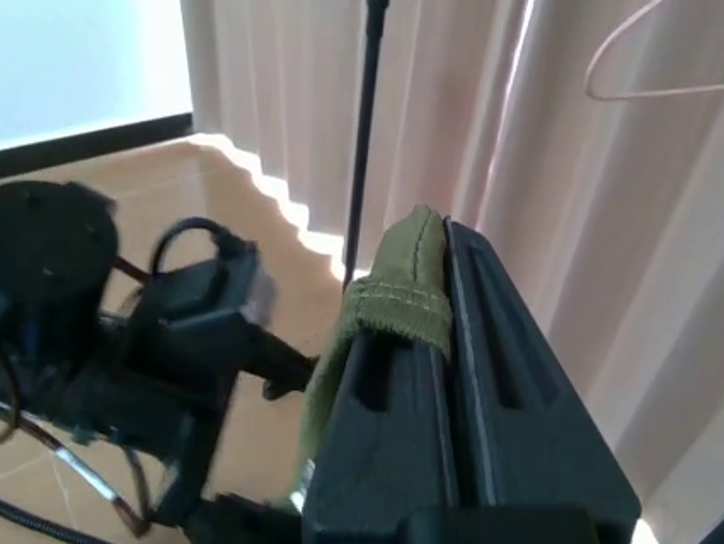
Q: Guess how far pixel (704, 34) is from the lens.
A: Its depth is about 0.593 meters.
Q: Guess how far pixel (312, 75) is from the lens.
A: Its depth is about 1.173 meters.
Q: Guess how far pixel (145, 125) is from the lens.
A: Its depth is about 2.036 meters.
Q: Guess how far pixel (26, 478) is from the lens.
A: Its depth is about 1.058 meters.
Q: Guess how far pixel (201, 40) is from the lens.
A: Its depth is about 1.489 meters.
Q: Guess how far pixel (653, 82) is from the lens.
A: Its depth is about 0.664 meters.
